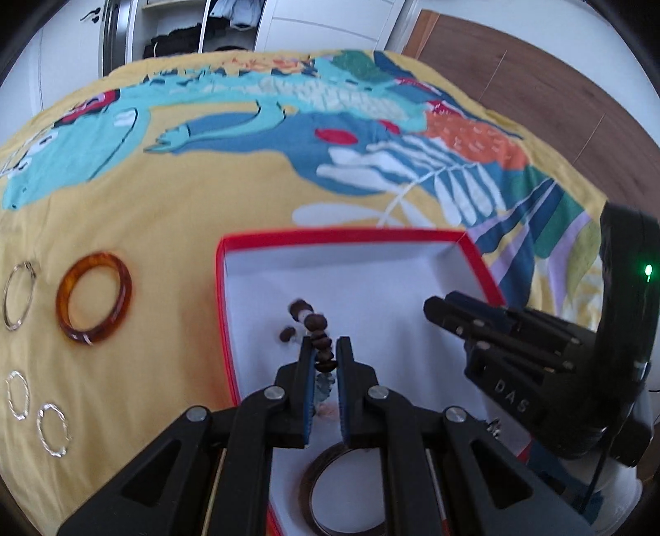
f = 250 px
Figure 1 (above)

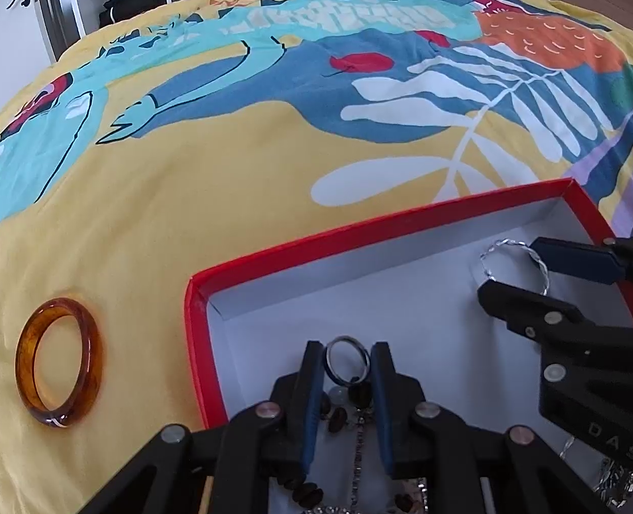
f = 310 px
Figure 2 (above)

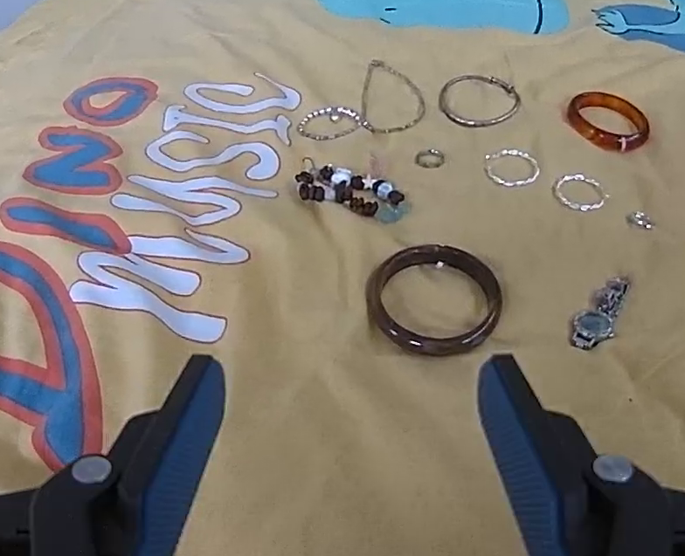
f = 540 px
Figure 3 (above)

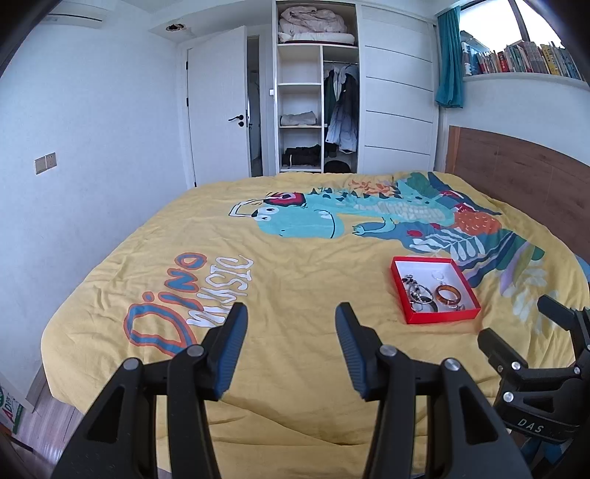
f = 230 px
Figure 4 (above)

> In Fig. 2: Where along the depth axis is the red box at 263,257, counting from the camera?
4.1 inches
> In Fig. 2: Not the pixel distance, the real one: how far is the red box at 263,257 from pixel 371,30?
14.3 inches
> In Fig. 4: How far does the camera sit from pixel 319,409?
11.0 inches
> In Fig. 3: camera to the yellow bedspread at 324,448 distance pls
9.6 inches
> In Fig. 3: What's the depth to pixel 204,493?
9.1 inches
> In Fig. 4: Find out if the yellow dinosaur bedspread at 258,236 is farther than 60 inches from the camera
no
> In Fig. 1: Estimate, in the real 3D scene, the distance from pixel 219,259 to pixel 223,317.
1.3 inches
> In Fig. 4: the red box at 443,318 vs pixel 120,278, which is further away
pixel 120,278
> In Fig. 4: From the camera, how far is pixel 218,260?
24.7 inches
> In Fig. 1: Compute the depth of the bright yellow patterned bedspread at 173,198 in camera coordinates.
7.4 inches
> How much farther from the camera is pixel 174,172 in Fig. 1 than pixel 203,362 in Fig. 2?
4.4 inches
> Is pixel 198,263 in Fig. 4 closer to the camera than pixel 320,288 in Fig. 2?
no
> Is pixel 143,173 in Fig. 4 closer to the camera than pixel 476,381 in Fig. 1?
no
